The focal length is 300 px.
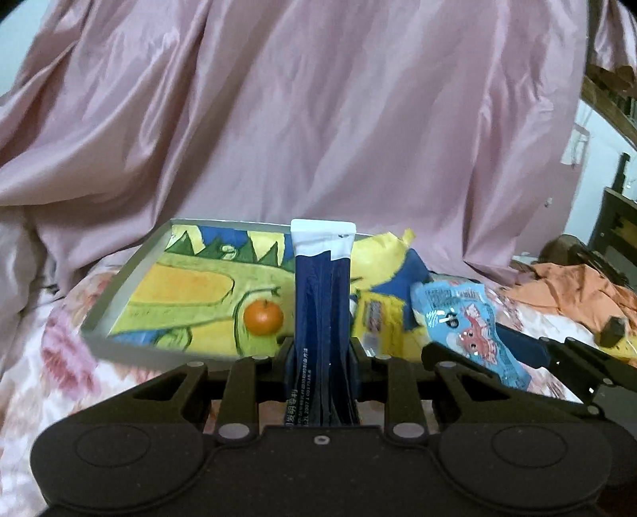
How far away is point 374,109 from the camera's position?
0.413 meters

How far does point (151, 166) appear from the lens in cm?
34.7

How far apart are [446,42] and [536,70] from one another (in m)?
0.242

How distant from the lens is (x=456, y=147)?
0.498 meters

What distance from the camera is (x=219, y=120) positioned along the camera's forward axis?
0.433 m

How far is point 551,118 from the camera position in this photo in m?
0.408

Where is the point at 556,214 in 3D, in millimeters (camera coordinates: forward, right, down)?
(677, 707, -178)

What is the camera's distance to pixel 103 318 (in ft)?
0.741

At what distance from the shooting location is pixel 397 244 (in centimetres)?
43.1

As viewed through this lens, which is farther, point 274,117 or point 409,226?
point 409,226

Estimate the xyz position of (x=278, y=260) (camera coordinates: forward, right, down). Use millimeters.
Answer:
(401, -59, -18)

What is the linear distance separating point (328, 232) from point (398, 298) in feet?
0.597

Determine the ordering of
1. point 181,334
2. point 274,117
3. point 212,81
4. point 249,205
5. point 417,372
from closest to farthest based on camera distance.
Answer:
point 417,372 → point 181,334 → point 212,81 → point 274,117 → point 249,205

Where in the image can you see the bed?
[60,358]

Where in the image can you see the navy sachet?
(321, 302)

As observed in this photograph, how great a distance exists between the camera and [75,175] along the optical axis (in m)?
0.241

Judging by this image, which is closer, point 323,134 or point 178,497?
point 178,497

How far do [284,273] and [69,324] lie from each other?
0.276 m

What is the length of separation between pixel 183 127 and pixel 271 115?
0.530ft
